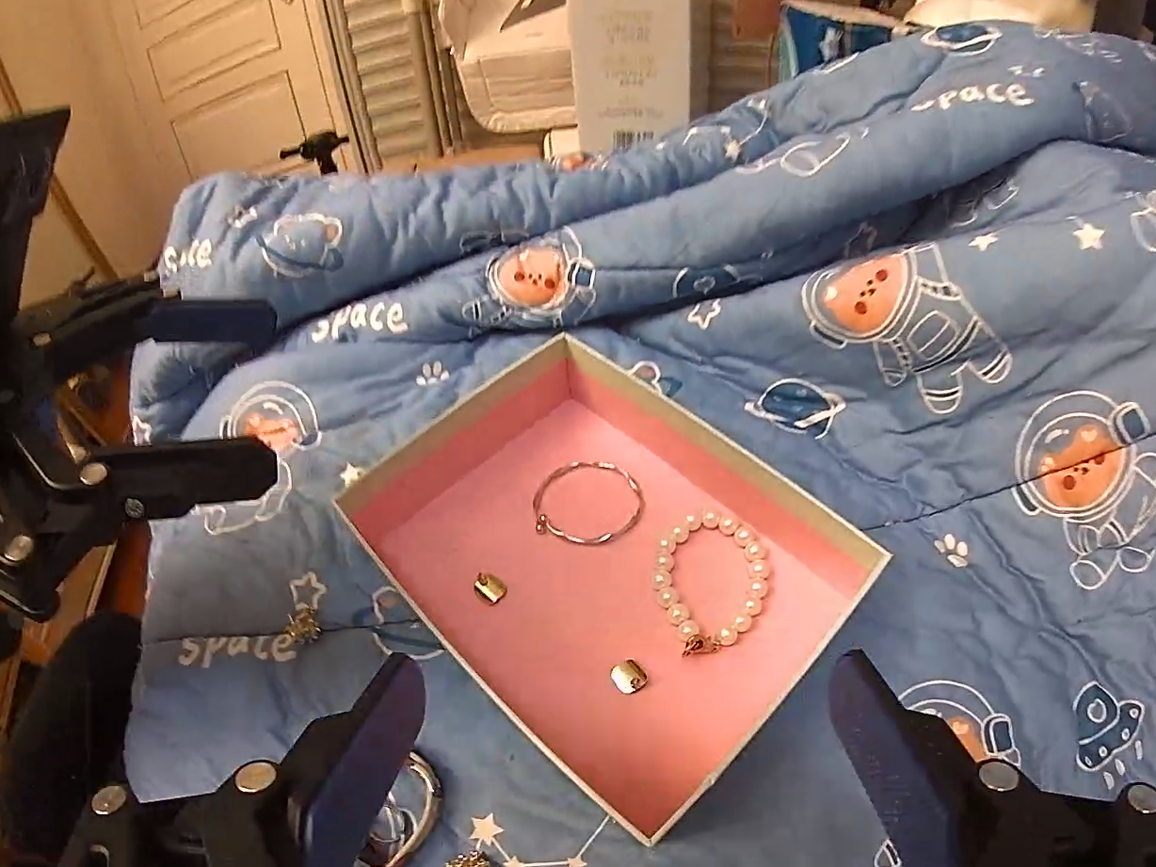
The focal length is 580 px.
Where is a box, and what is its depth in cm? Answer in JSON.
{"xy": [444, 516], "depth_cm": 29.5}
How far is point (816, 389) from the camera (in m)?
0.32
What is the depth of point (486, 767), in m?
0.22
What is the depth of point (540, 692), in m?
0.24
